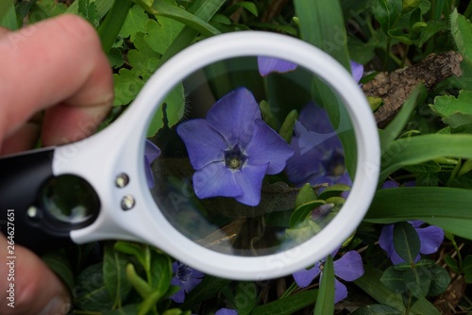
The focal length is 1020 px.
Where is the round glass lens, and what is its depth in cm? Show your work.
Pixel: (250, 156)
Endpoints: (146, 174), (354, 137)
Span in pixels = sqrt((354 - 146)^2 + (174 - 137)^2) = 211 px
Actual span: about 8.6 cm
Depth = focal length * actual span / span in pixels = 1020 * 8.6 / 211 = 41.6 cm
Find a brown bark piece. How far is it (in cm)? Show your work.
Pixel: (408, 82)
Endpoints: (374, 114), (460, 55)
Span in pixels = sqrt((460 - 374)^2 + (114 - 55)^2) = 104 px
Actual span: about 5.0 cm
Depth = focal length * actual span / span in pixels = 1020 * 5.0 / 104 = 49.0 cm
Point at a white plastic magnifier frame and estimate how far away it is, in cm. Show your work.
Pixel: (146, 212)
Endpoints: (56, 173), (376, 133)
Span in pixels = sqrt((376 - 56)^2 + (173 - 133)^2) = 322 px
Actual span: about 11.3 cm
Depth = focal length * actual span / span in pixels = 1020 * 11.3 / 322 = 35.8 cm
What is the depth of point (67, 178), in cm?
36.7
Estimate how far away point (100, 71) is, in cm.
37.9
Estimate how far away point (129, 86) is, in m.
0.456
